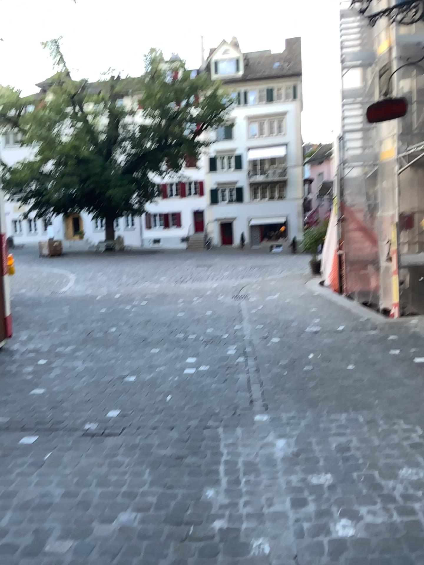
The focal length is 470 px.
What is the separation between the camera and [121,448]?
9.46ft

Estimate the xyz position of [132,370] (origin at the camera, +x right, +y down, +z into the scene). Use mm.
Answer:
(-719, 865, 4293)

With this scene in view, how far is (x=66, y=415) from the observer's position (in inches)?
136

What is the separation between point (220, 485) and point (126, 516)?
0.50 meters

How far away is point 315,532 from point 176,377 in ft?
7.36

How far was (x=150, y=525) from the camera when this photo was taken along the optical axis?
211 centimetres

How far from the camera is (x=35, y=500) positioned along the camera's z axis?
2.33 m

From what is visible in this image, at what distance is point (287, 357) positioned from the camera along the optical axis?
15.5 ft

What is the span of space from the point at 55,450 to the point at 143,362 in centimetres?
168

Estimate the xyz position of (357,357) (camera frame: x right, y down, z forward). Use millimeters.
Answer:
(1470, 815, 4703)

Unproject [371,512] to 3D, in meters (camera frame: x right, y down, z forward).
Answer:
(0.73, 1.07, 2.13)

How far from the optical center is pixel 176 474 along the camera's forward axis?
2535 millimetres

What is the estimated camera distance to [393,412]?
3264mm

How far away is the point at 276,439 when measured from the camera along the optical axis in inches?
115

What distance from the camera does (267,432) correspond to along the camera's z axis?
3025 mm

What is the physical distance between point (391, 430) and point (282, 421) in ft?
2.26
